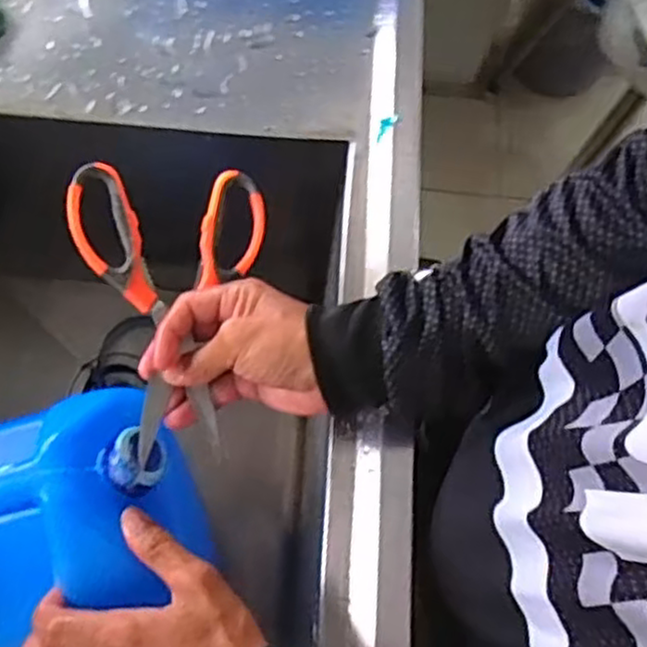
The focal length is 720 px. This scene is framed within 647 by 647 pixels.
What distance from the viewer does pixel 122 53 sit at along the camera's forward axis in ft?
1.935

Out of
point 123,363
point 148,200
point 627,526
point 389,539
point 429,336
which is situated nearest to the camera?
point 627,526

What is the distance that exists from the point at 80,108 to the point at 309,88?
0.632 feet

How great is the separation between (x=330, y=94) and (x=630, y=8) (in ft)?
2.860

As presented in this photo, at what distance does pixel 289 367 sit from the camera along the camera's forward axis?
0.419 meters

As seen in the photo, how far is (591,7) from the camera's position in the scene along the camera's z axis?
1.477 metres

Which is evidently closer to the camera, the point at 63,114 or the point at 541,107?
the point at 63,114

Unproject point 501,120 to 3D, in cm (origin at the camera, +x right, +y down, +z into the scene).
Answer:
(40.3, -46.9, 167.1)

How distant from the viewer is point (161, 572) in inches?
16.67

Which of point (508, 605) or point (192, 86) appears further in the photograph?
point (192, 86)

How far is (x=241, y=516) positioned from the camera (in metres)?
1.259

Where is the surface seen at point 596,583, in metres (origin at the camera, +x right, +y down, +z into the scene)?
(0.101, 0.096, 0.297)

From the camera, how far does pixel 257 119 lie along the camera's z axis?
576mm

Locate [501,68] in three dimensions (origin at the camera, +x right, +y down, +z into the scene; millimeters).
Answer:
(405, -589, 1663)

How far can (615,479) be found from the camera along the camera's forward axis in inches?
11.67

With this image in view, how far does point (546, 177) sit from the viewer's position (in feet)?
5.405

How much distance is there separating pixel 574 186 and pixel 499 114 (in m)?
1.370

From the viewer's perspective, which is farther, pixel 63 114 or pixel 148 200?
pixel 148 200

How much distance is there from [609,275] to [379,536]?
0.699 ft

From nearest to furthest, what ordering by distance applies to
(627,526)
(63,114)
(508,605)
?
(627,526) < (508,605) < (63,114)

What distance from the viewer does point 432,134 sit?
64.78 inches

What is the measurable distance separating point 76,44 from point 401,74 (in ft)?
0.921

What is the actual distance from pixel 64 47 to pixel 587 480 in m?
0.520
